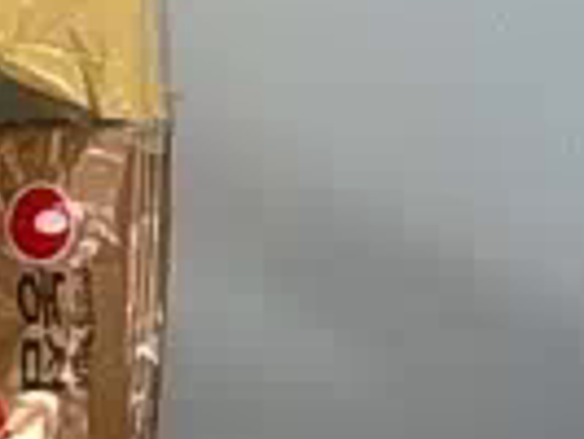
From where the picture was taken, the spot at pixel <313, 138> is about 21.7 cm away.
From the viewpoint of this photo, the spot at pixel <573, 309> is 21.0 cm away.
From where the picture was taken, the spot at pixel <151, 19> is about 19.5 cm away.
